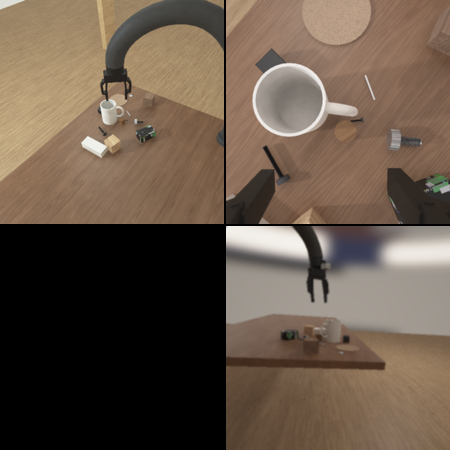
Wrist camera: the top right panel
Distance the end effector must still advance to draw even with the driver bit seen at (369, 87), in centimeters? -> 18.6 centimeters from the fingertips.
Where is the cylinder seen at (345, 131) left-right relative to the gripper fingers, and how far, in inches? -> From here, 0.8 inches right.
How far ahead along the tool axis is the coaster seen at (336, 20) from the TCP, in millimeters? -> It's 203 millimeters.
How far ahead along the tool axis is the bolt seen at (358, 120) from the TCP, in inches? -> About 7.0 inches along the axis.
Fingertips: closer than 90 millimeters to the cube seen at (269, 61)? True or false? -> False.
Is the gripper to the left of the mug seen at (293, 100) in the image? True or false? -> False.
